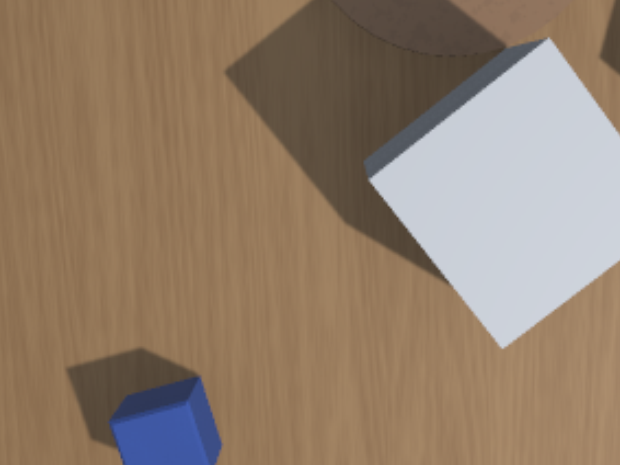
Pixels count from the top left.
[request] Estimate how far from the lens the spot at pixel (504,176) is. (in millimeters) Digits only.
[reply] 213
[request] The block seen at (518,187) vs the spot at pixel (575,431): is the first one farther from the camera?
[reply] No
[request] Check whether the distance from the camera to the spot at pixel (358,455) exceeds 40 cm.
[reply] No
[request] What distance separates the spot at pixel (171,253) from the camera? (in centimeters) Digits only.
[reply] 27.6
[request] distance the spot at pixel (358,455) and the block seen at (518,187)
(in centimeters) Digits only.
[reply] 11.5
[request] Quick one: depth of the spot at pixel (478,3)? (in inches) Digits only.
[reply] 10.1
